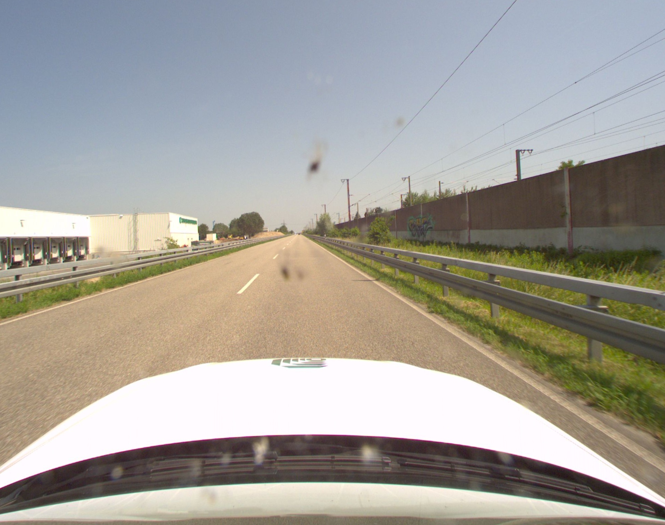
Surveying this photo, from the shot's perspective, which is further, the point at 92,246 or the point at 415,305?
the point at 92,246

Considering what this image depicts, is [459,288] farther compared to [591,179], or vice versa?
[591,179]

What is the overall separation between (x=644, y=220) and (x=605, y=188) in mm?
1643

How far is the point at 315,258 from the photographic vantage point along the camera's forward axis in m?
20.0

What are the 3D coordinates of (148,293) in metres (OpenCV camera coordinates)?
(-5.03, 0.83, 8.67)

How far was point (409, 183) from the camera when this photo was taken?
68.5m

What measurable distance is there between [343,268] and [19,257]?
5473 centimetres

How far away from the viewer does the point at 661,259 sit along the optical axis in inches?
421

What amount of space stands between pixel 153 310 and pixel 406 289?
581 cm

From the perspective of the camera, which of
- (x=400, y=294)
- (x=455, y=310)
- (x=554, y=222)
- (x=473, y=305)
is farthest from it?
(x=554, y=222)

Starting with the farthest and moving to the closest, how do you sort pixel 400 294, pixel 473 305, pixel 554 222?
pixel 554 222, pixel 400 294, pixel 473 305

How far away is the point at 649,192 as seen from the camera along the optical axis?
10.8 meters

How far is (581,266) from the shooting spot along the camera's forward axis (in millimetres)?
9551

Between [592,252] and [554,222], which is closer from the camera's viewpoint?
[592,252]

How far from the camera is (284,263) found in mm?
16845

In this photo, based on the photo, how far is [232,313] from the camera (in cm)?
637

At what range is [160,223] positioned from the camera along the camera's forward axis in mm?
63949

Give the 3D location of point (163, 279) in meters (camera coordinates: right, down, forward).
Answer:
(-6.12, 0.62, 11.53)

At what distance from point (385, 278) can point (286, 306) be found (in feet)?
14.2

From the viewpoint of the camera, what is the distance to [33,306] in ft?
22.4

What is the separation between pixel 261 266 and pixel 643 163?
1362cm

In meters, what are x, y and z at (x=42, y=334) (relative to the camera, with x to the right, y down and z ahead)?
(-4.68, 1.15, 5.00)

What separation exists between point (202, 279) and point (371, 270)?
20.0ft
